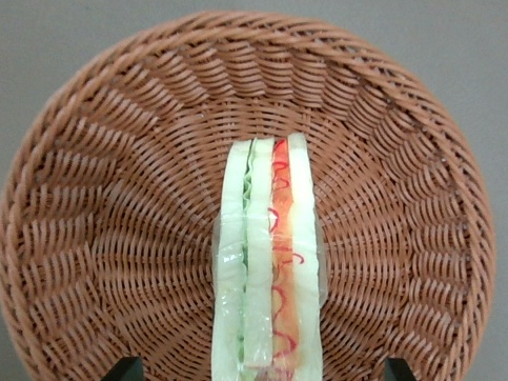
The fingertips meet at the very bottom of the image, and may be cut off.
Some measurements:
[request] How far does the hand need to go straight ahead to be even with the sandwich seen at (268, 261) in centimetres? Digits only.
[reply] 3.1
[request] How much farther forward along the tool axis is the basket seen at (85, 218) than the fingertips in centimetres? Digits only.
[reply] 11.6
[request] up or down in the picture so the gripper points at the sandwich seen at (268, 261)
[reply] up
